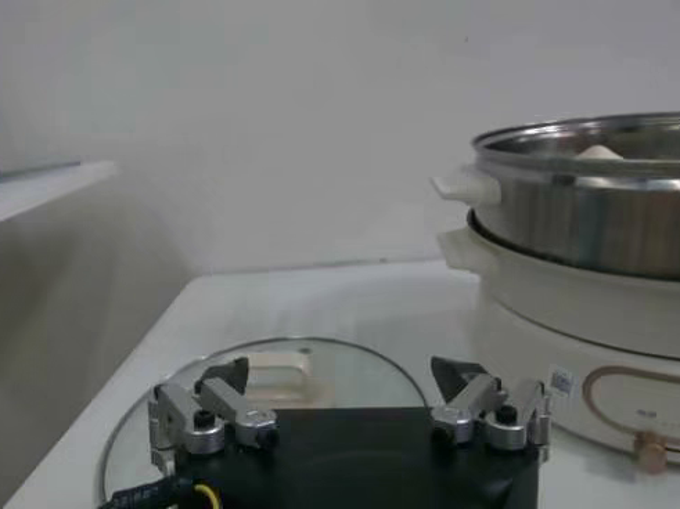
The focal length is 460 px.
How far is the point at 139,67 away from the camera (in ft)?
2.138

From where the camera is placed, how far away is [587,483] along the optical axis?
327mm

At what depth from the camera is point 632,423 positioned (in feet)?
1.059

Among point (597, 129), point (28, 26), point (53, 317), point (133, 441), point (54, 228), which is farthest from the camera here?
point (53, 317)

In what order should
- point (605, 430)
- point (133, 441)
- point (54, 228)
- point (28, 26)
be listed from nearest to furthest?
point (605, 430)
point (133, 441)
point (28, 26)
point (54, 228)

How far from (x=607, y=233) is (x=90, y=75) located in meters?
0.695

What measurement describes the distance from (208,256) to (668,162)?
2.090 ft

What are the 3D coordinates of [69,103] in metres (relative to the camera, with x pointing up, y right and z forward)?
(0.230, -0.410, 0.667)

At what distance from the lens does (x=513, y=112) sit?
0.679 metres

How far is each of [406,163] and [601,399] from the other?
45.3 centimetres

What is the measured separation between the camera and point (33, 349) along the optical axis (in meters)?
0.811

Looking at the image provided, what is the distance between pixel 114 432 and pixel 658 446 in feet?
1.423

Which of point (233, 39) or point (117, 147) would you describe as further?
point (117, 147)

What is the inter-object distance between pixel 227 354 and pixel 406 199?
14.56 inches

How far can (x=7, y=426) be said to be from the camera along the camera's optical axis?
87.2 centimetres

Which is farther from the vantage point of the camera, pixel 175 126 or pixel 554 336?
pixel 175 126

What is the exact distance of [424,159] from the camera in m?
0.702

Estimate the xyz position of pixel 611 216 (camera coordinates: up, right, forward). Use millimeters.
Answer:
(24, 168, 289)

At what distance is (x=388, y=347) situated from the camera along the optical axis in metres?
0.511

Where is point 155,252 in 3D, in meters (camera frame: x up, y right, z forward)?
(0.004, -0.310, 0.749)

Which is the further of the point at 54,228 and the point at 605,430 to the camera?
the point at 54,228

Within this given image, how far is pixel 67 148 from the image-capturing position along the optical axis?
0.690m

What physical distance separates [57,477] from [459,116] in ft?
2.128
